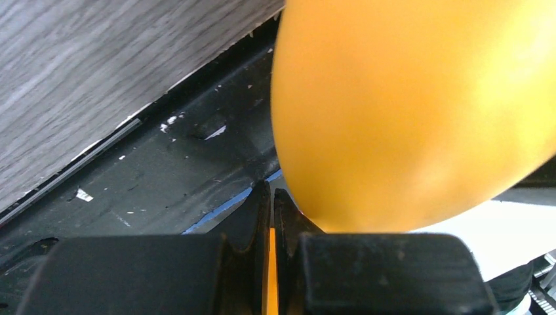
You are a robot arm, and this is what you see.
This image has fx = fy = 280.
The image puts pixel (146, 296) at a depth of 1.2 inches.
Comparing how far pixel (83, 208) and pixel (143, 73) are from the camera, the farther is pixel (83, 208).
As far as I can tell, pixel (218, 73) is 4.4 inches from the camera.
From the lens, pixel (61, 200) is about 5.0 inches away.
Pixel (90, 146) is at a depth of 4.5 inches.
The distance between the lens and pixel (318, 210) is 3.7 inches.
